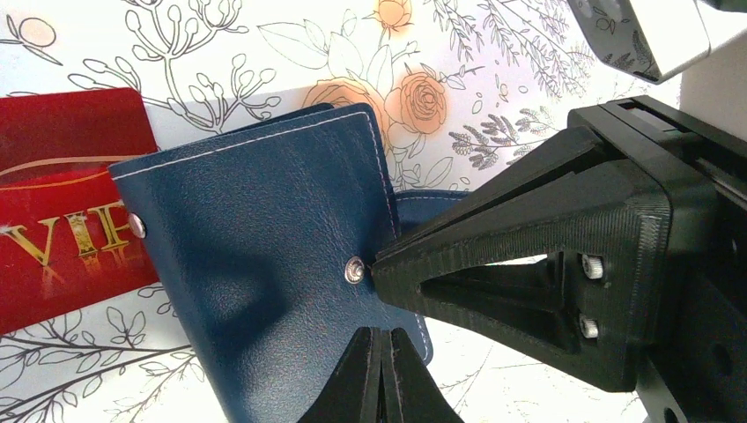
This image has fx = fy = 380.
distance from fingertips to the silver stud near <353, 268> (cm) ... 3.6
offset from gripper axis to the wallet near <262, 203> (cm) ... left 3.3, then up 2.9
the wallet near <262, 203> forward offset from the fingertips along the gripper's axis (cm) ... 2.4
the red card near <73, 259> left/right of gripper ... left
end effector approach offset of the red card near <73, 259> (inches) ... 0.4
